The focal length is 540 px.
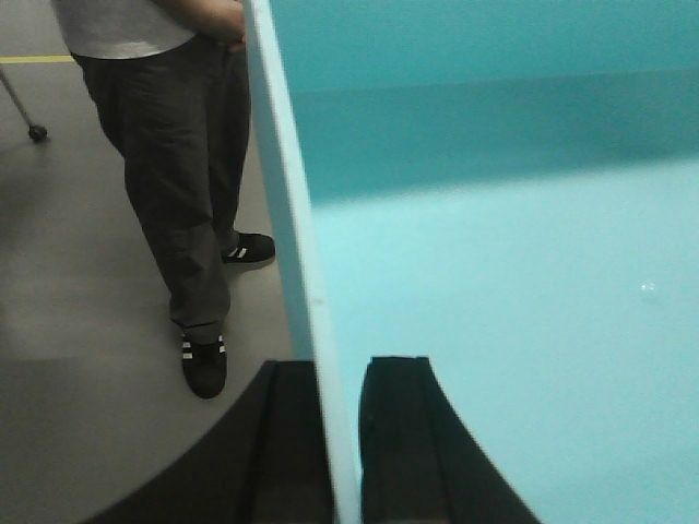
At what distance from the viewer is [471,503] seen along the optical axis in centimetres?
7.2

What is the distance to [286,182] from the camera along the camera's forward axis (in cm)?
12.8

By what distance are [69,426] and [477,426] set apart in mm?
1269

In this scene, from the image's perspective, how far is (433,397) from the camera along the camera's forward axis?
95 mm

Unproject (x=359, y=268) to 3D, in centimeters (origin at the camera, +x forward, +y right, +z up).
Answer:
(24.0, 1.1, -1.3)

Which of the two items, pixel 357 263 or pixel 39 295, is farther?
pixel 39 295

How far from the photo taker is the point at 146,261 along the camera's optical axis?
5.278ft

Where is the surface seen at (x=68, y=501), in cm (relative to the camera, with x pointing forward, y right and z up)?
(113.8, -55.7, -54.8)

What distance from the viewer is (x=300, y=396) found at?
3.88 inches

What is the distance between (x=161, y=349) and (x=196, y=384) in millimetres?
139

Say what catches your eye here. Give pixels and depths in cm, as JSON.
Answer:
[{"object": "blue bin", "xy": [493, 305], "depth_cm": 23.2}]

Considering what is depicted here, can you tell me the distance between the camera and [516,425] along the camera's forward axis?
0.736 ft

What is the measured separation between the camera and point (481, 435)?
22.6 cm

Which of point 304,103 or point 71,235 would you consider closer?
point 304,103

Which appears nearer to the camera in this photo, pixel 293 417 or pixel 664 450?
pixel 293 417

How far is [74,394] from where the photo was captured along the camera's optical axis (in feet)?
4.260

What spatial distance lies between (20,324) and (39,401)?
0.808 ft

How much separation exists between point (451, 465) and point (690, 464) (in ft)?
0.601
